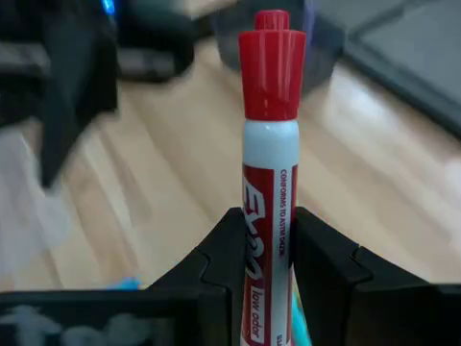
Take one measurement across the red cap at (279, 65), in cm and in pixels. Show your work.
Real size ≈ 1.6 cm
Opposite edges: (241, 65), (302, 65)
Size in the image = 302 − 241 = 61 px
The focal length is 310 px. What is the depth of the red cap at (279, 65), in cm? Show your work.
Depth = focal length × real size ÷ size in the image = 310 × 1.6 ÷ 61 = 8.1 cm
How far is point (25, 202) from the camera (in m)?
0.424
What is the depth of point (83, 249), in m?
0.382
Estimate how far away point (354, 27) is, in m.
1.994
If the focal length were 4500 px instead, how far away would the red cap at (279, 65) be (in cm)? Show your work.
Depth = focal length × real size ÷ size in the image = 4500 × 1.6 ÷ 61 = 118.0 cm
